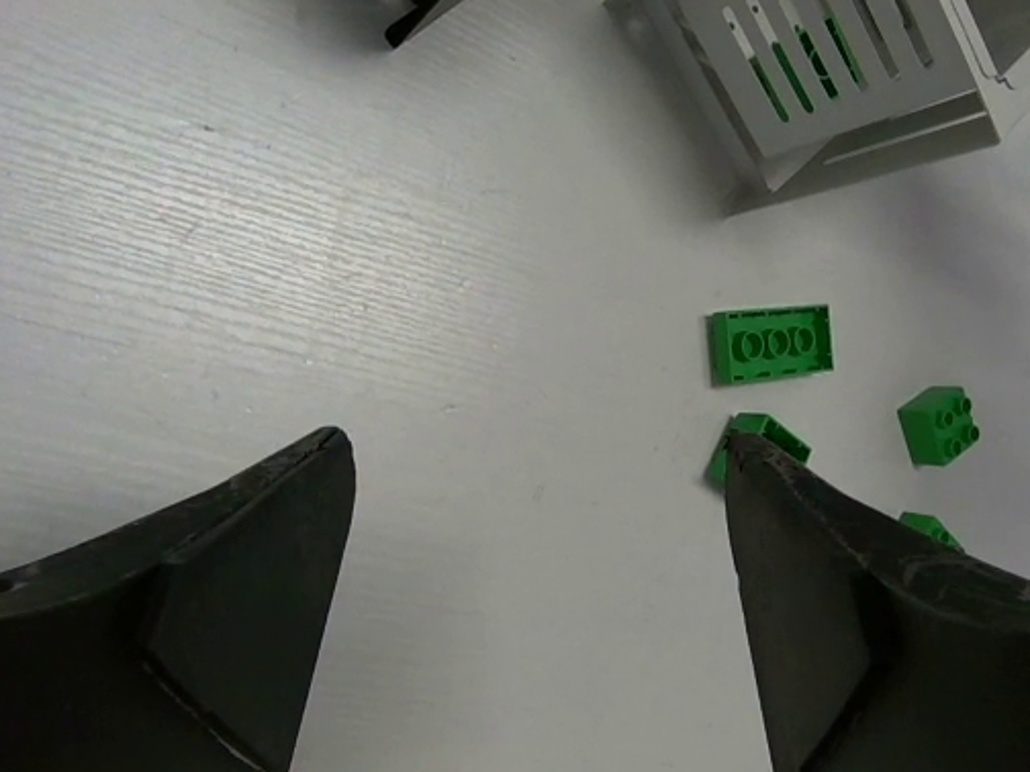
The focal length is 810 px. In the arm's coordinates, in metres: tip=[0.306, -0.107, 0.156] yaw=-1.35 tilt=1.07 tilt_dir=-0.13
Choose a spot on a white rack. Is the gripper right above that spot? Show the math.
White rack: at (869, 15)
Spot straight below the gripper: (325, 437)
Offset right in the picture ≈ 0.147 m
Offset up in the picture ≈ 0.141 m
Picture right, in the arm's axes = (cos(yaw), sin(yaw)) = (cos(-1.35), sin(-1.35)) = (0.219, -0.976)
Picture up, in the arm's axes = (-sin(yaw), cos(yaw)) = (0.976, 0.219)
Move = offset right × picture right + offset up × picture up = 0.147 × (0.219, -0.976) + 0.141 × (0.976, 0.219) = (0.170, -0.113) m
Target = tip + move = (0.306, -0.107) + (0.170, -0.113) = (0.476, -0.220) m
Distance to move = √(0.170² + (-0.113)²) = 0.204 m
Lined up (within 0.02 m)? 0.204 ≥ 0.02, so no
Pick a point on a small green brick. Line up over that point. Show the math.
Small green brick: at (941, 431)
Spot straight below the gripper: (325, 437)
Offset right in the picture ≈ 0.303 m
Offset up in the picture ≈ 0.001 m
Picture right, in the arm's axes = (cos(yaw), sin(yaw)) = (cos(-1.35), sin(-1.35)) = (0.219, -0.976)
Picture up, in the arm's axes = (-sin(yaw), cos(yaw)) = (0.976, 0.219)
Move = offset right × picture right + offset up × picture up = 0.303 × (0.219, -0.976) + 0.001 × (0.976, 0.219) = (0.067, -0.296) m
Target = tip + move = (0.306, -0.107) + (0.067, -0.296) = (0.373, -0.403) m
Distance to move = √(0.067² + (-0.296)²) = 0.303 m
Already lined up (within 0.02 m)? 0.303 ≥ 0.02, so no
